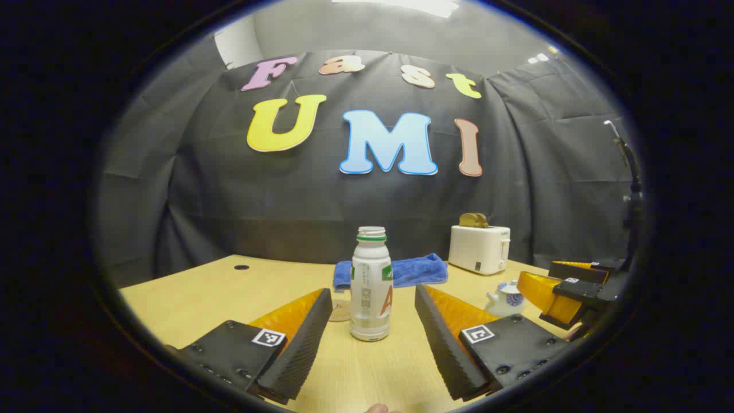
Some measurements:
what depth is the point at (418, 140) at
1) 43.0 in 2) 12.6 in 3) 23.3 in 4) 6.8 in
3
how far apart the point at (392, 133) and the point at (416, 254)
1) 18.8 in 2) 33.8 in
1
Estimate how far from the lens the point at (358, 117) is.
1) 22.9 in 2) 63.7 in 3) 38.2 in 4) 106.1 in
1
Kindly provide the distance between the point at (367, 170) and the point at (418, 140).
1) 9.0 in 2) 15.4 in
1
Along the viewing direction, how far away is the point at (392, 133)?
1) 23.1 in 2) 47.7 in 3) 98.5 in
1
